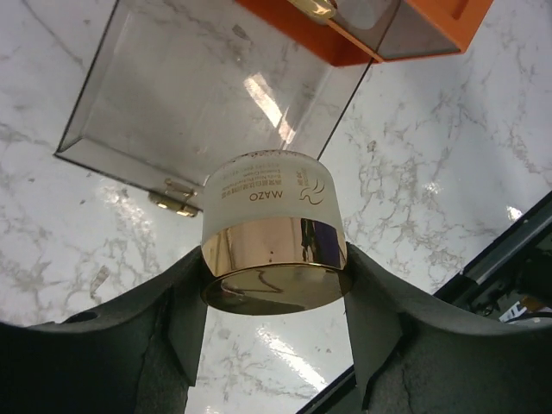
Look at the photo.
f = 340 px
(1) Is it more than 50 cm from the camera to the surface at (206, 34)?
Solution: No
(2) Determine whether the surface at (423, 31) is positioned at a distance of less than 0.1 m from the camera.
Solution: No
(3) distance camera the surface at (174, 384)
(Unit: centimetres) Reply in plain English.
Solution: In this image, the depth of the surface at (174, 384) is roughly 9.0 cm.
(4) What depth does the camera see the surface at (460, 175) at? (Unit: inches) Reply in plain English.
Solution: Measured from the camera, the surface at (460, 175) is 15.4 in away.
